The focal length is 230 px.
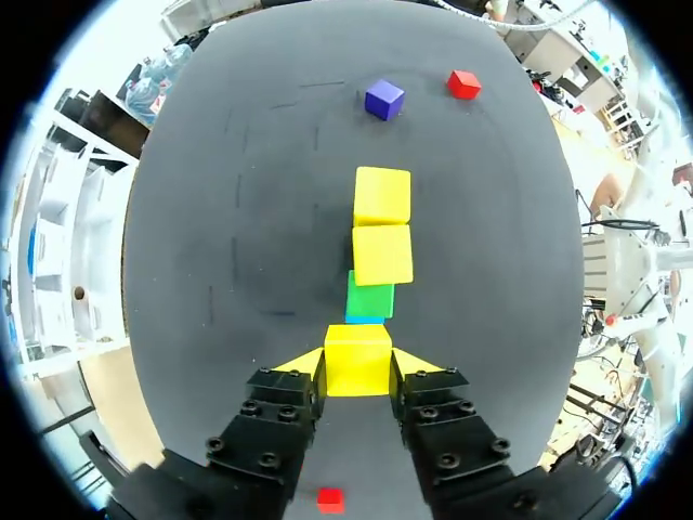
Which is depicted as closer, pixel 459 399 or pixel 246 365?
pixel 459 399

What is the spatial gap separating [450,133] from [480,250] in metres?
0.137

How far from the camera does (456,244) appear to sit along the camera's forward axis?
0.208m

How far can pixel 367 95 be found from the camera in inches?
7.47

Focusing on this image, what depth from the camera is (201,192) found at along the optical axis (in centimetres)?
20.5

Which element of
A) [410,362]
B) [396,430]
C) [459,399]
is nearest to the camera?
[459,399]

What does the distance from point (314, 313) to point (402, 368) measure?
0.132 m

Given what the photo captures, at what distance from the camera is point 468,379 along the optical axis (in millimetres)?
202

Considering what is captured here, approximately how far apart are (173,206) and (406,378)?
0.294 metres

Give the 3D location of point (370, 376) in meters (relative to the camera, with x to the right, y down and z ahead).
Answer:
(0.006, 0.052, 0.097)

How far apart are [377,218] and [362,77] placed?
0.771 ft

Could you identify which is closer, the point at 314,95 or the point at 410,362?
the point at 410,362

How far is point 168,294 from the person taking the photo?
197mm

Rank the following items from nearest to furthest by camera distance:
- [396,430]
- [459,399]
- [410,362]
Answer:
[459,399] < [410,362] < [396,430]

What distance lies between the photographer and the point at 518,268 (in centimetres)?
20.9

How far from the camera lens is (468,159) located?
0.700 feet

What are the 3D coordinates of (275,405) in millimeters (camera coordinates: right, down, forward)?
(-27, 47, 62)

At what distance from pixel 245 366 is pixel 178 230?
0.562 ft

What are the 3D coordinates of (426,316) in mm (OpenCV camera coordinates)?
(65, 49, 204)

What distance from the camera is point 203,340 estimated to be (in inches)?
7.73

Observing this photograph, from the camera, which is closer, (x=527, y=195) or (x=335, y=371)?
(x=335, y=371)

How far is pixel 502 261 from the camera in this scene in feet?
0.684

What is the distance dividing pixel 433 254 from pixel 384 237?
0.107 m
